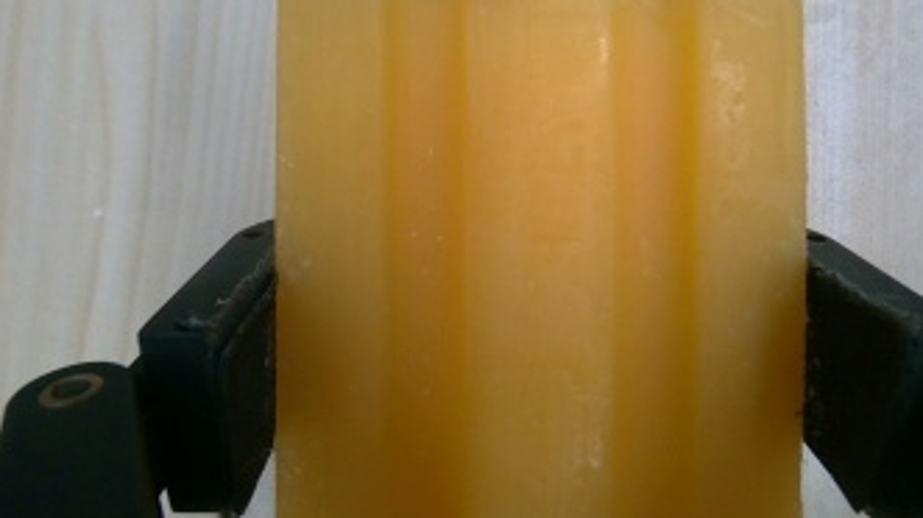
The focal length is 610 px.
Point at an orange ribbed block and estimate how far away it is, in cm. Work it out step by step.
Location: (542, 118)
Endpoints: (277, 260), (804, 260)
Size in the image = 804 − 277 = 527 px
Actual size ≈ 6.7 cm
Distance = focal length × actual size ÷ size in the image = 610 × 6.7 ÷ 527 = 7.8 cm
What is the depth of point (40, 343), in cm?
19.2
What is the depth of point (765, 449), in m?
0.076
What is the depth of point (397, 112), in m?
0.076
